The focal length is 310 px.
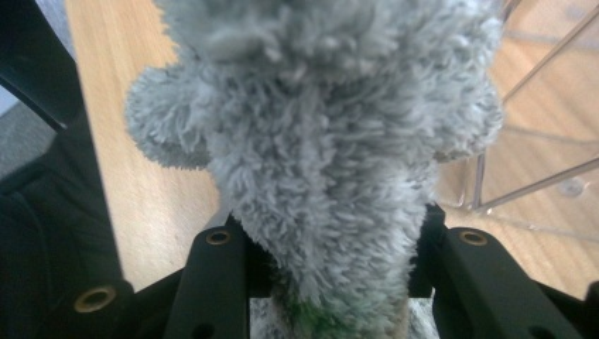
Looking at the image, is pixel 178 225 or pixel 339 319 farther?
pixel 178 225

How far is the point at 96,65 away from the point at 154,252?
0.119m

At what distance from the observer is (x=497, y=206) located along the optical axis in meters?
0.138

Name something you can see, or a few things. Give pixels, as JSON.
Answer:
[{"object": "grey fluffy cloth", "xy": [318, 141]}]

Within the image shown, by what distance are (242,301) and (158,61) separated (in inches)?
6.55

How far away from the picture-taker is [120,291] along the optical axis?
5.8cm

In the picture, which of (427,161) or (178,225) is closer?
(427,161)

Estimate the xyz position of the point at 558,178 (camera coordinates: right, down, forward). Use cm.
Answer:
(11.9, 0.4, 13.9)

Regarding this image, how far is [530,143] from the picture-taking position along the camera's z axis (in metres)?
0.146

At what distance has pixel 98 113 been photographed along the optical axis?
170 mm

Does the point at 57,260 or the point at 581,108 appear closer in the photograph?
the point at 581,108

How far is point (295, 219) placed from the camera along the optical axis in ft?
0.223

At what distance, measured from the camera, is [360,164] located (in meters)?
0.064

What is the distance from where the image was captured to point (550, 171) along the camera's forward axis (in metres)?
0.141

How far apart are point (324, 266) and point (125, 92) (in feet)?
0.527

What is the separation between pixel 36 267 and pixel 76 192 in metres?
0.061

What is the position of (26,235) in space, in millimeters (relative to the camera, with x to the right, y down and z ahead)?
(-192, 47, 215)

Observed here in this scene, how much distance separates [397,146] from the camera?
0.207ft
